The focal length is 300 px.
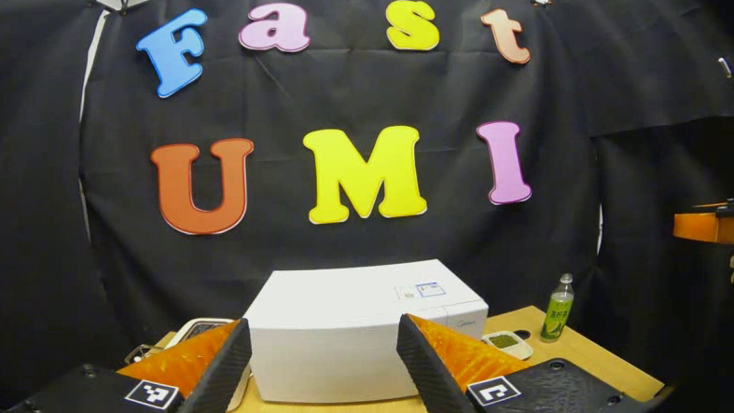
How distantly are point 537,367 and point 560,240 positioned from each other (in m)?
1.000

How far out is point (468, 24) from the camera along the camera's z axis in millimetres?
847

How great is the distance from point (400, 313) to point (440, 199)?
1.634ft

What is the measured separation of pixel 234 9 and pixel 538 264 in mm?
1393

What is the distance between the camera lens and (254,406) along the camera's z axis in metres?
0.424

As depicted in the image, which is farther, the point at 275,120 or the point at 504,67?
the point at 504,67

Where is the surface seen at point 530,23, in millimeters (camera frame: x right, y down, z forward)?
(703, -818, 859)

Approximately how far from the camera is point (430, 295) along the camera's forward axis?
0.480 metres

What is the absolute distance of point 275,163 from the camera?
2.508ft

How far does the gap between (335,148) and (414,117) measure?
0.261 metres

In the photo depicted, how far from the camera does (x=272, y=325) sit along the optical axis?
39.1cm

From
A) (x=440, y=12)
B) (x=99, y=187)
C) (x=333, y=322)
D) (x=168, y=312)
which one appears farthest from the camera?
(x=440, y=12)

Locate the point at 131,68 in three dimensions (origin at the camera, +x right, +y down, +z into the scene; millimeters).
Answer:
(-728, -497, 624)

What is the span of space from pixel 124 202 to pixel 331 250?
2.044ft

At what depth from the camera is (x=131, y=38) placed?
606 millimetres

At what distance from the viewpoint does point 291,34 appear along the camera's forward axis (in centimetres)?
74.5

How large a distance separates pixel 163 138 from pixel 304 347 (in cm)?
72.5

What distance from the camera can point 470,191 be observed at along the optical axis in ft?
2.777

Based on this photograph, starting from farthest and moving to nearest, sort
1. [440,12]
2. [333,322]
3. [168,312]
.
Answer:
[440,12] → [168,312] → [333,322]

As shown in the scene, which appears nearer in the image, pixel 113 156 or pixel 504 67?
pixel 113 156

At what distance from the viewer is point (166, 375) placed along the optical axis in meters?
0.075

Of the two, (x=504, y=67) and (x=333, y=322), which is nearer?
(x=333, y=322)

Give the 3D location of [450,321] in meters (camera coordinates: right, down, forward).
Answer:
(0.131, 0.199, 0.416)
